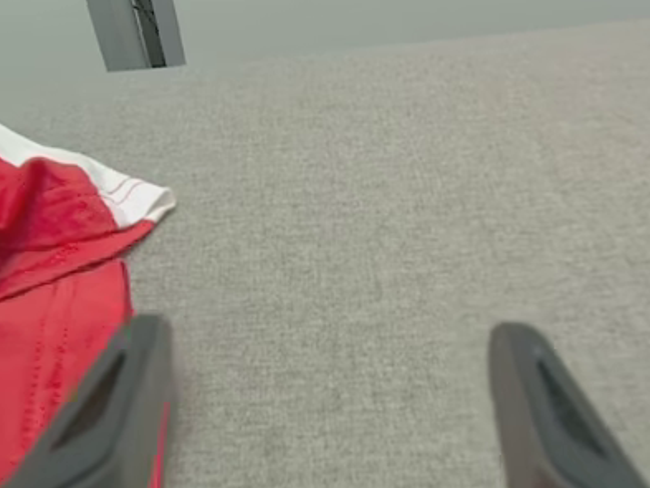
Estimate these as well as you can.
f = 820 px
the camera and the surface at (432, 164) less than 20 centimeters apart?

Nope

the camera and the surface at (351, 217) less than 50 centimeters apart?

Yep

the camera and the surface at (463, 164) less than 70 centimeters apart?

Yep

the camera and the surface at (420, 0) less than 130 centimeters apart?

Yep

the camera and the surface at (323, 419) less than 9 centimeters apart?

Nope

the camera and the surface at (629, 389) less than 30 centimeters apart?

Yep

